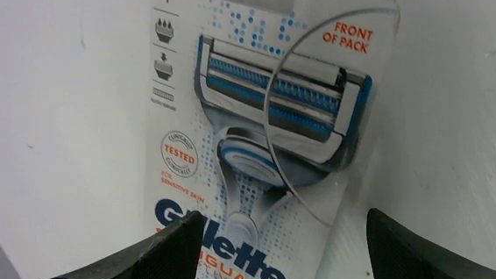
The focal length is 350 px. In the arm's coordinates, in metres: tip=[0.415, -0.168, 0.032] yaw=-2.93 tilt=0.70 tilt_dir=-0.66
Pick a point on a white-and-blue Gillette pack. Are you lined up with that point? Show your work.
White-and-blue Gillette pack: at (263, 129)
Going straight down, the gripper lands at: (305, 196)
Error right in the image ≈ -0.023 m
Error up in the image ≈ 0.032 m
Image right, in the arm's axes = (cos(yaw), sin(yaw)) = (cos(-2.93), sin(-2.93)) = (-0.978, -0.210)
Image up, in the arm's axes = (-sin(yaw), cos(yaw)) = (0.210, -0.978)
Move = error right * image right + error up * image up = -0.023 * (-0.978, -0.210) + 0.032 * (0.210, -0.978) = (0.029, -0.026) m
Goal = tip + move = (0.415, -0.168) + (0.029, -0.026) = (0.444, -0.194) m
Distance to move = sqrt(0.029^2 + (-0.026)^2) = 0.039 m
Lined up (within 0.02 m)? 0.039 >= 0.02, so no
